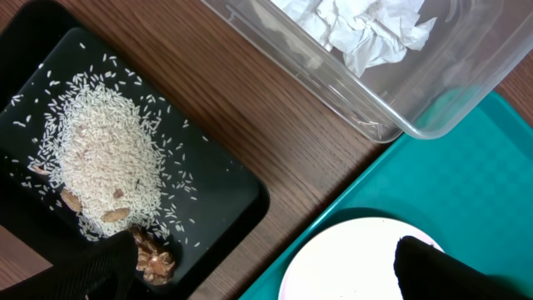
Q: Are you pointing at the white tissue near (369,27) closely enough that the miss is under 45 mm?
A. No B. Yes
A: A
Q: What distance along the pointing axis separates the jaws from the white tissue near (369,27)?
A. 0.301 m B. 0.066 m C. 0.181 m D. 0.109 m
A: C
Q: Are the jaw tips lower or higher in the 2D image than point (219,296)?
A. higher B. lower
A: A
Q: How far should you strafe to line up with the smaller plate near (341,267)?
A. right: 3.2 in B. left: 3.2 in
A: A
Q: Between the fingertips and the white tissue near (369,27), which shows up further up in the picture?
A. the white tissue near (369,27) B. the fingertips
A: A
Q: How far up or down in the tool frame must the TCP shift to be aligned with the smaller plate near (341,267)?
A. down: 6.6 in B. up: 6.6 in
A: A
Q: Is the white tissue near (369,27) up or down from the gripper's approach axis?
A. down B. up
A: B
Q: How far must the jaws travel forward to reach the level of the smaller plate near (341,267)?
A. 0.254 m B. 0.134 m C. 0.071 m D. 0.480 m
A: B
